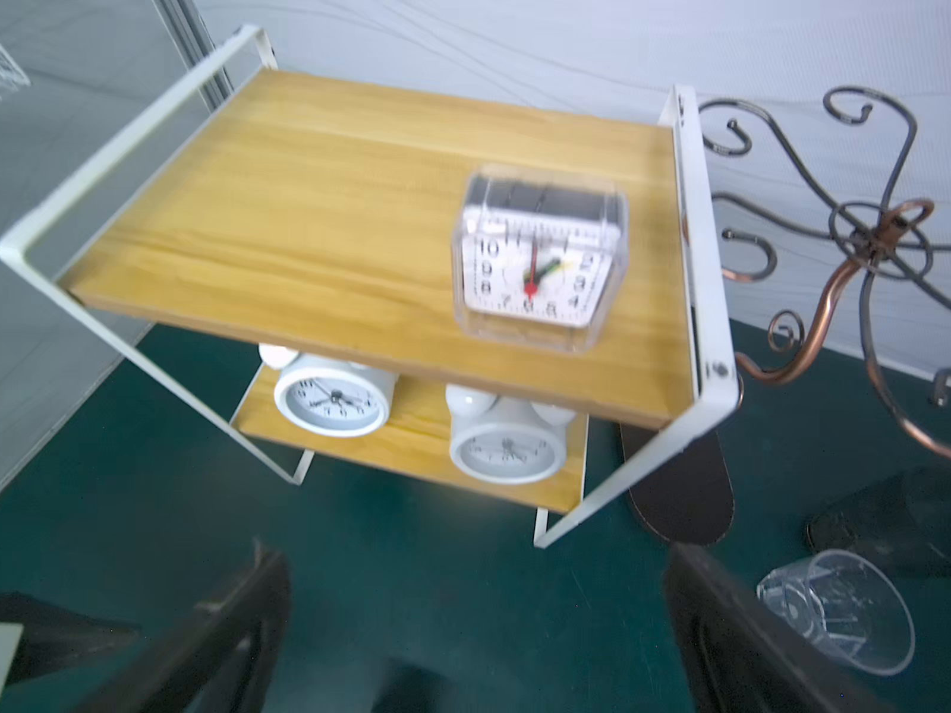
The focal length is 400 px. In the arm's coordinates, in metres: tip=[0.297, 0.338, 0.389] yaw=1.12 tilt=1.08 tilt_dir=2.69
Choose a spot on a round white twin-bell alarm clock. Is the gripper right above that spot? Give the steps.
Round white twin-bell alarm clock: at (508, 434)
Spot straight below the gripper: (467, 636)
Gap right in the image ≈ 0.024 m
Gap up in the image ≈ 0.099 m
Image right, in the arm's axes = (cos(yaw), sin(yaw)) = (cos(1.12), sin(1.12)) = (0.436, 0.900)
Image up, in the arm's axes = (-sin(yaw), cos(yaw)) = (-0.900, 0.436)
Move = gap right * image right + gap up * image up = 0.024 * (0.436, 0.900) + 0.099 * (-0.900, 0.436) = (-0.079, 0.065) m
Target = tip + move = (0.297, 0.338) + (-0.079, 0.065) = (0.218, 0.403) m
Distance to move = sqrt((-0.079)^2 + 0.065^2) = 0.102 m
Lined up (within 0.02 m)? 0.102 >= 0.02, so no
